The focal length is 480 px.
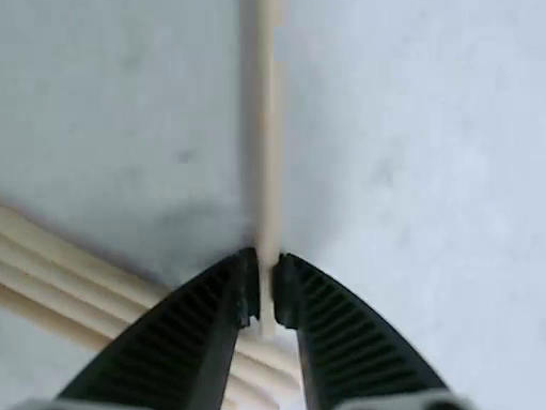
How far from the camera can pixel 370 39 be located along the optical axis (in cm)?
13.8

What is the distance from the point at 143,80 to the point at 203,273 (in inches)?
2.19

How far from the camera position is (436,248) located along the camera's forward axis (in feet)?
0.528

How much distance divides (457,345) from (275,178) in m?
0.090

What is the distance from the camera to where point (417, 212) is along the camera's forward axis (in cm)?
15.6

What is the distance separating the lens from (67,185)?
0.139m

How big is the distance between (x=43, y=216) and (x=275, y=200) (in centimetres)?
6.8

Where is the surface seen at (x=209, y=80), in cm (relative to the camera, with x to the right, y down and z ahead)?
(-1.8, -3.5, 13.6)

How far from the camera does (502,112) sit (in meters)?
0.150

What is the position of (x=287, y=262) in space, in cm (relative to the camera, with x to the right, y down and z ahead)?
(0.4, 1.5, 13.0)

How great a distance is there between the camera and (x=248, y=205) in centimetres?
14.8

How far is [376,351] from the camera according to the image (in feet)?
0.311

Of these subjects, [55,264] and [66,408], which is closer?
[66,408]

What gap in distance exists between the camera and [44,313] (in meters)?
0.149

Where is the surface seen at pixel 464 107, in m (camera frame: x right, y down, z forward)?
(0.058, -0.030, 0.148)

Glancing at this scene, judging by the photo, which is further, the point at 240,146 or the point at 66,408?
the point at 240,146

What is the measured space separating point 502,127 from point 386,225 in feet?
0.153

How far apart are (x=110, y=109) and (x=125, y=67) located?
1.2 cm

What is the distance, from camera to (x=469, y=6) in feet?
0.455

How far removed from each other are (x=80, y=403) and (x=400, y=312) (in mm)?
114

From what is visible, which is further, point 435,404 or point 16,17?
point 16,17
